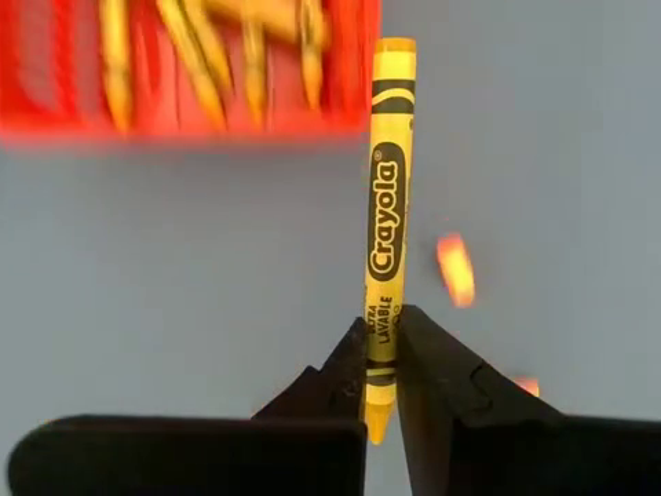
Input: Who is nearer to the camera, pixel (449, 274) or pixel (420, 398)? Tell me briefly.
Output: Looks like pixel (420, 398).
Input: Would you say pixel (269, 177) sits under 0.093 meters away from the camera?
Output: No
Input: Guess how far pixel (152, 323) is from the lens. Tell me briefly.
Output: About 0.180 meters.
